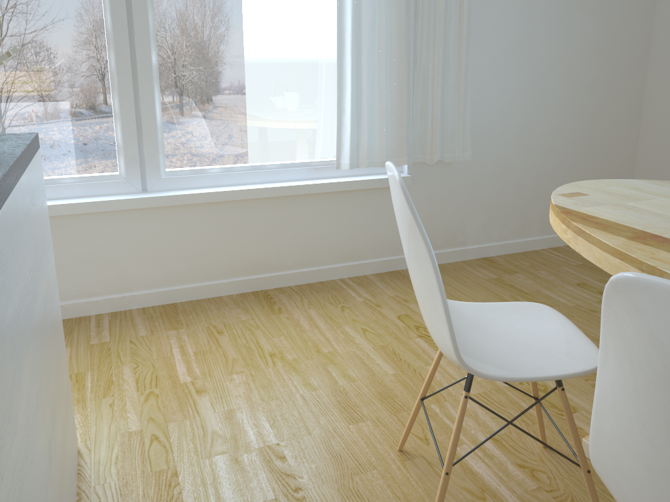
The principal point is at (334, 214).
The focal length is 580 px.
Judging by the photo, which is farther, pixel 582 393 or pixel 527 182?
pixel 527 182

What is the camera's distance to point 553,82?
3391mm

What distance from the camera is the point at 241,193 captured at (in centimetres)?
278

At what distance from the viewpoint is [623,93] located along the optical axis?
142 inches

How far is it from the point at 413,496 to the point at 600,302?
1705 mm

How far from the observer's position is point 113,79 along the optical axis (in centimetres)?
257

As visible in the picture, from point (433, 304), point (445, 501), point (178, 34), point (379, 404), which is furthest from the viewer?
point (178, 34)

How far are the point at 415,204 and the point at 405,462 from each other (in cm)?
174

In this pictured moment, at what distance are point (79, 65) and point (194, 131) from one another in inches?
22.3

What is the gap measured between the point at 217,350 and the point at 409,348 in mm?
783

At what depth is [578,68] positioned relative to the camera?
3.44 meters

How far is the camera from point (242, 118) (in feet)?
9.32

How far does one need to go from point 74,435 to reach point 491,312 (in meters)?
1.24

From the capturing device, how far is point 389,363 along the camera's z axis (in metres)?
2.25

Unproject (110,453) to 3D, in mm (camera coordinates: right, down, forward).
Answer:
(-669, 712, 1724)

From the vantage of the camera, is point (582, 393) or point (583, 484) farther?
point (582, 393)

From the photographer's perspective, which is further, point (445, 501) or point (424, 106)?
point (424, 106)

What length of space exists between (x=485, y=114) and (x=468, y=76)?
11.2 inches

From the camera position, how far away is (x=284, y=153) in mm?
2962

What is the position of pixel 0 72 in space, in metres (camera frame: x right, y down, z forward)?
(-1.39, -0.59, 2.41)

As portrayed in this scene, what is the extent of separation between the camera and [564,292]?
9.66 ft

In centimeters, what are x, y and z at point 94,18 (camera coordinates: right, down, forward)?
(-104, -85, 250)

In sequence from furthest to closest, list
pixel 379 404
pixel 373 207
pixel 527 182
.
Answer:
pixel 527 182, pixel 373 207, pixel 379 404
